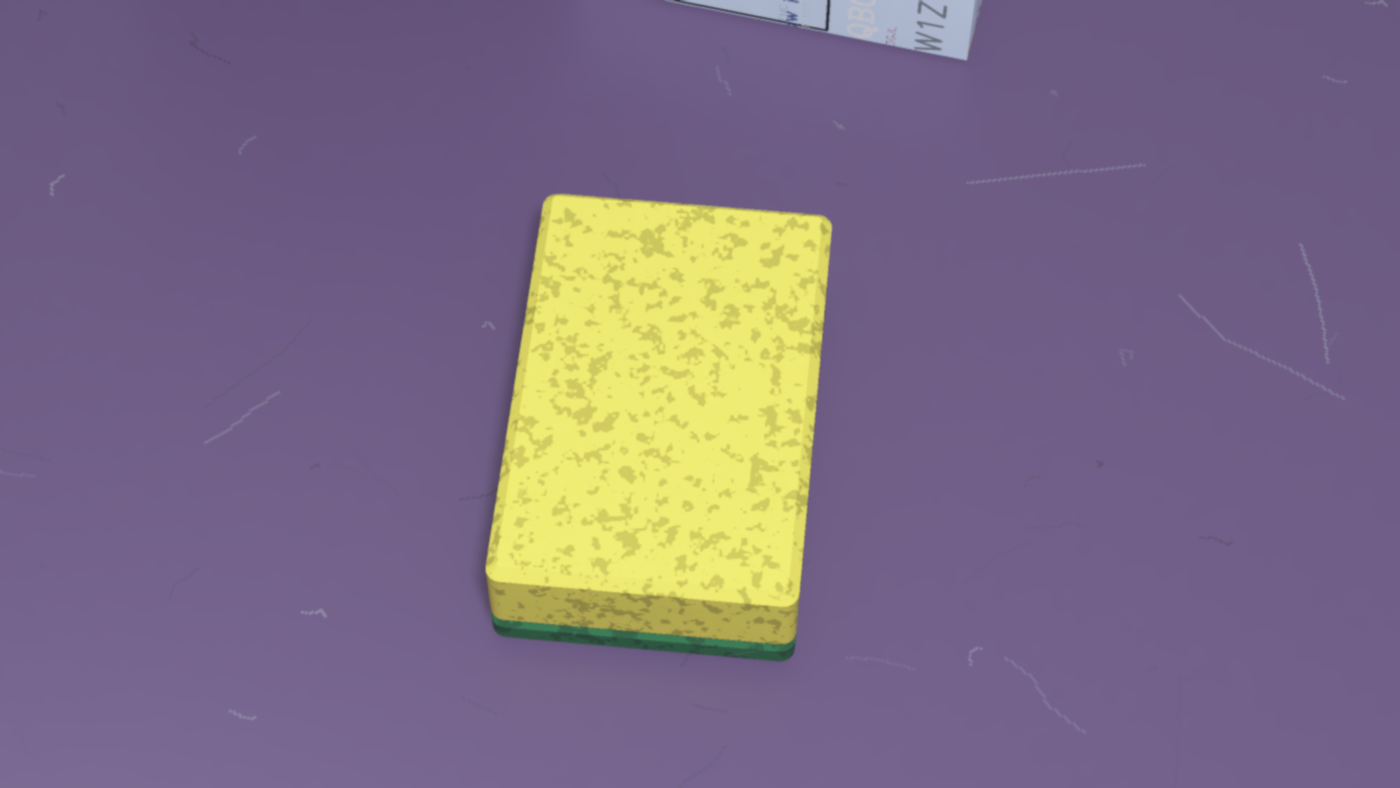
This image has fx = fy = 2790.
(1) Measure the spot at column 607, row 322 to the sponge at column 662, row 429, straight line. Roughly is fine.
Solution: Approx. 3 cm.
(2) is the camera less than 30 cm away from the sponge at column 662, row 429
Answer yes or no.
Solution: No.
(3) Please tell me the depth of the spot at column 625, row 334 as seen from the camera. Roughly is fine.
Solution: Approx. 53 cm.
(4) Guess how far the spot at column 548, row 213 is from the lens. Roughly is fine.
Solution: Approx. 55 cm.
